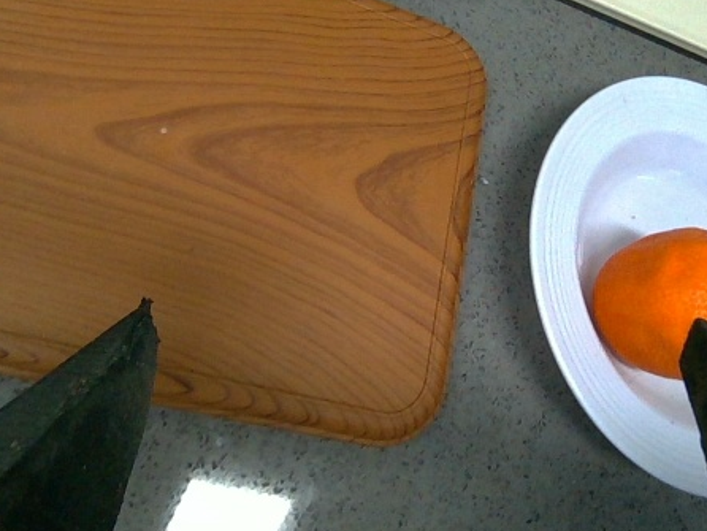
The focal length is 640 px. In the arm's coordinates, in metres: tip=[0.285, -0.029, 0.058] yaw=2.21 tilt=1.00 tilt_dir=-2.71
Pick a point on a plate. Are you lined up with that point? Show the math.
Plate: pixel (660, 154)
Spot straight below the gripper: (240, 445)
Error right in the picture ≈ 0.219 m
Error up in the picture ≈ 0.164 m
Picture right, in the arm's axes = (cos(yaw), sin(yaw)) = (cos(2.21), sin(2.21)) = (-0.597, 0.803)
Picture up, in the arm's axes = (-sin(yaw), cos(yaw)) = (-0.803, -0.597)
Move = error right · picture right + error up · picture up = 0.219 · (-0.597, 0.803) + 0.164 · (-0.803, -0.597) = (-0.262, 0.078) m
New position = tip + move = (0.285, -0.029) + (-0.262, 0.078) = (0.023, 0.049) m
Length of the move = √((-0.262)² + 0.078²) = 0.273 m
Lined up (within 0.02 m)? 0.273 ≥ 0.02, so no
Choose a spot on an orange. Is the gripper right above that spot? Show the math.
Orange: pixel (669, 278)
Spot straight below the gripper: (240, 445)
Error right in the picture ≈ 0.178 m
Error up in the picture ≈ 0.073 m
Picture right, in the arm's axes = (cos(yaw), sin(yaw)) = (cos(2.21), sin(2.21)) = (-0.597, 0.803)
Picture up, in the arm's axes = (-sin(yaw), cos(yaw)) = (-0.803, -0.597)
Move = error right · picture right + error up · picture up = 0.178 · (-0.597, 0.803) + 0.073 · (-0.803, -0.597) = (-0.165, 0.099) m
New position = tip + move = (0.285, -0.029) + (-0.165, 0.099) = (0.120, 0.070) m
Length of the move = √((-0.165)² + 0.099²) = 0.192 m
Lined up (within 0.02 m)? 0.192 ≥ 0.02, so no
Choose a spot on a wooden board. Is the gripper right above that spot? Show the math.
Wooden board: pixel (113, 106)
Spot straight below the gripper: (240, 445)
Error right in the picture ≈ -0.070 m
Error up in the picture ≈ 0.131 m
Picture right, in the arm's axes = (cos(yaw), sin(yaw)) = (cos(2.21), sin(2.21)) = (-0.597, 0.803)
Picture up, in the arm's axes = (-sin(yaw), cos(yaw)) = (-0.803, -0.597)
Move = error right · picture right + error up · picture up = -0.070 · (-0.597, 0.803) + 0.131 · (-0.803, -0.597) = (-0.063, -0.134) m
New position = tip + move = (0.285, -0.029) + (-0.063, -0.134) = (0.222, -0.163) m
Length of the move = √((-0.063)² + (-0.134)²) = 0.148 m
Lined up (within 0.02 m)? 0.148 ≥ 0.02, so no
